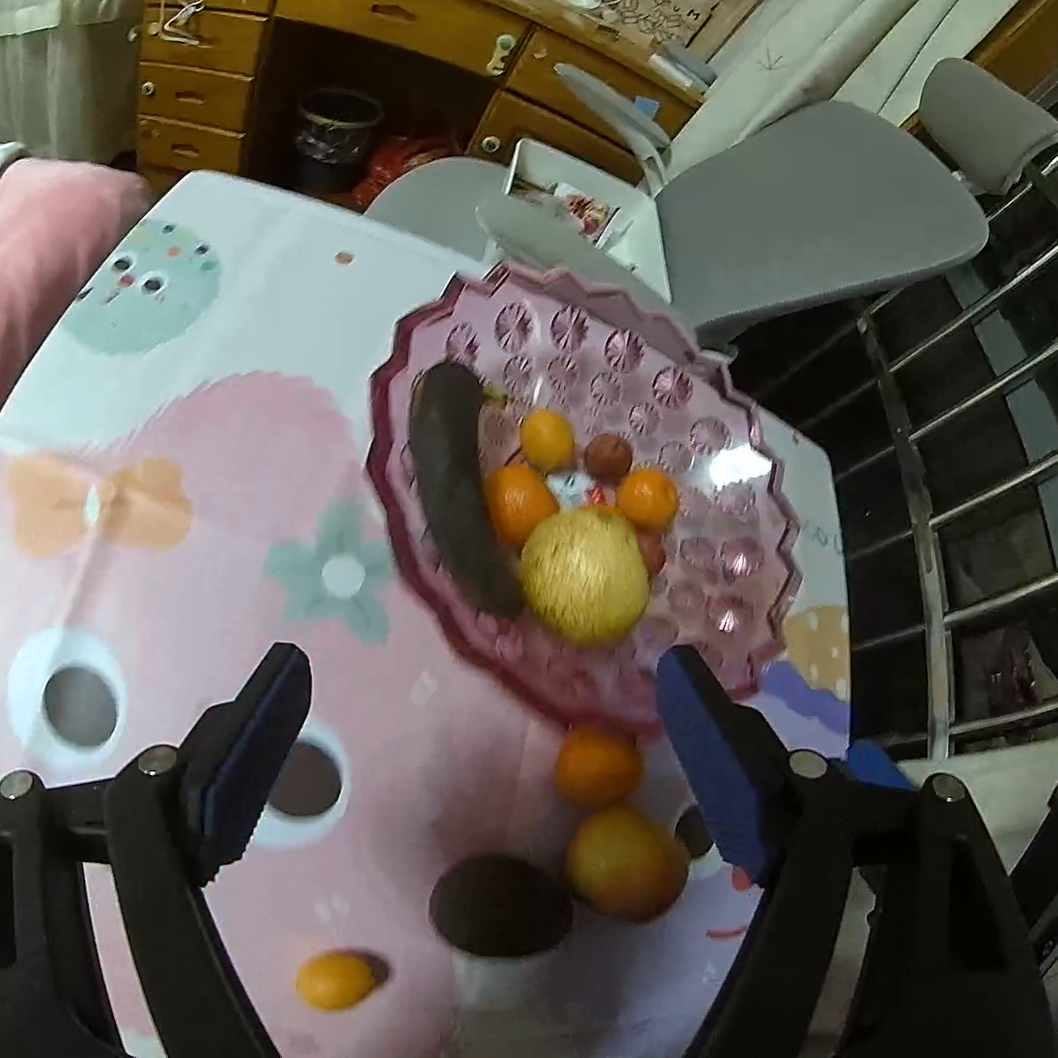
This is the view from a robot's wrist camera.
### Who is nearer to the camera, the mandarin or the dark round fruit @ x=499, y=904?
dark round fruit

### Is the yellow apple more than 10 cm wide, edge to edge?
no

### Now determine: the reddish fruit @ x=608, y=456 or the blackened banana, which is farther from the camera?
reddish fruit

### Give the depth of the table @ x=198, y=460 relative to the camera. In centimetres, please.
26.0

